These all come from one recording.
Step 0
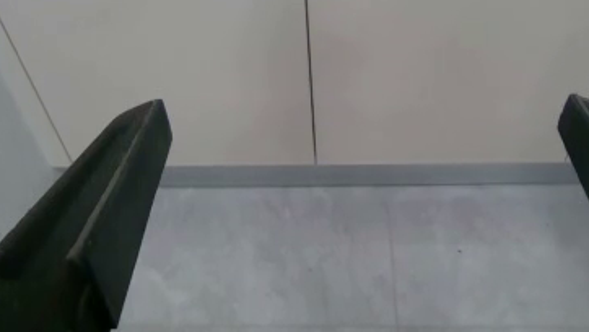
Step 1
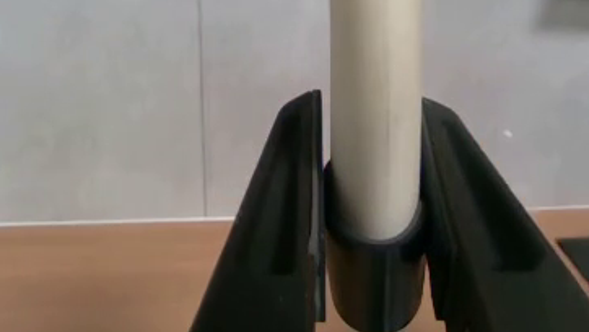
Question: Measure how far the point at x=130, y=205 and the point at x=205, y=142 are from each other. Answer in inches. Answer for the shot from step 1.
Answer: roughly 5.8 inches

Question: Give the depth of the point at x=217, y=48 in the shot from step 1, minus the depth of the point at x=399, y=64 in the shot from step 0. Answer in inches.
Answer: -3.9 inches

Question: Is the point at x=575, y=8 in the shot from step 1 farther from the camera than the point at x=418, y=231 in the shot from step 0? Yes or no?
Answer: no

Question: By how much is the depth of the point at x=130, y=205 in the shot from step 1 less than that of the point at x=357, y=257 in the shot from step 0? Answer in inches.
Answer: 5.0 inches

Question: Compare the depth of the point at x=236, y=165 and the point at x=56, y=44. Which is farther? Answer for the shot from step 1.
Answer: the point at x=236, y=165

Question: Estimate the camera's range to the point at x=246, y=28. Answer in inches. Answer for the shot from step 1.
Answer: roughly 24.3 inches

